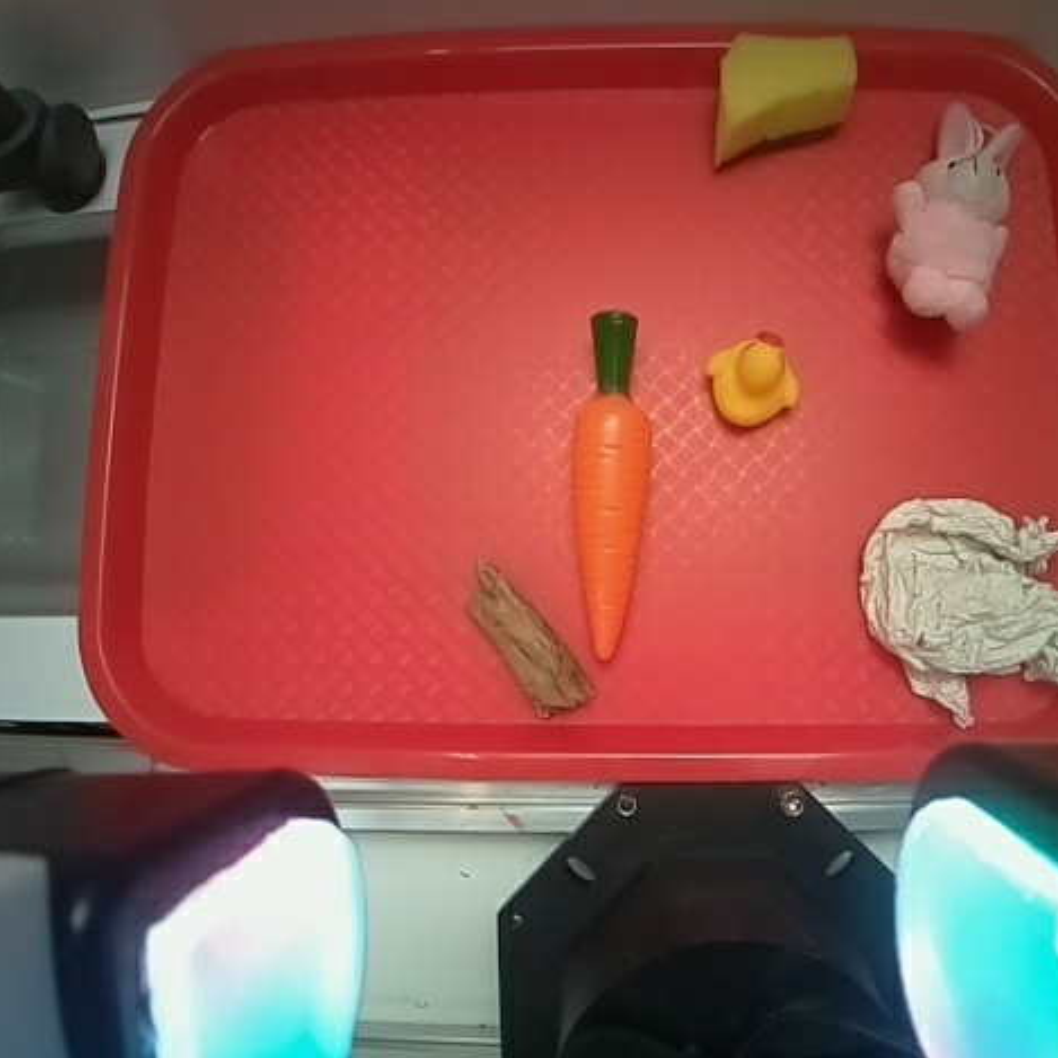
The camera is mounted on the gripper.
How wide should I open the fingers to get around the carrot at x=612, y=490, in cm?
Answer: ~3 cm
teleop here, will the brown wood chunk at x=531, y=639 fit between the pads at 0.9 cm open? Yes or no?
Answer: no
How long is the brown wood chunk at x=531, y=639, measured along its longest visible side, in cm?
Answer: ~6 cm
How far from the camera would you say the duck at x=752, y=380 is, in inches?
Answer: ~11 in
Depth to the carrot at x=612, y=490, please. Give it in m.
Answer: ~0.28 m
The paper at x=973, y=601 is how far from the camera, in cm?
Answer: ~26 cm
